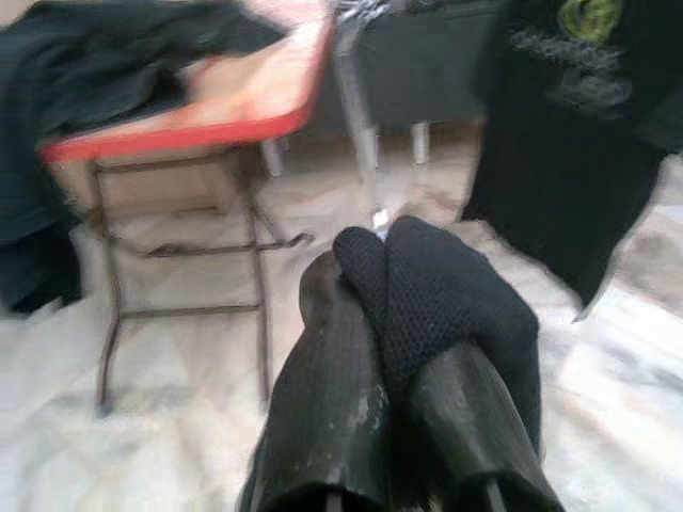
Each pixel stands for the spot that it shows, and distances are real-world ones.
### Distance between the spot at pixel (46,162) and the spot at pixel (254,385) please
29.0 inches

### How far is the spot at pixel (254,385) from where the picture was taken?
39.6 inches

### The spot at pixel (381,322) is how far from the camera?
2.6 inches

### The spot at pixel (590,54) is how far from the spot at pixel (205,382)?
39.3 inches

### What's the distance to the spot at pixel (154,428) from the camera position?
37.6 inches

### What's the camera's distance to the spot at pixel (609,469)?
31.0 inches

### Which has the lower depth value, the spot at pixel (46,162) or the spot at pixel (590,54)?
the spot at pixel (46,162)

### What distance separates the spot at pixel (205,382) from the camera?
40.5 inches

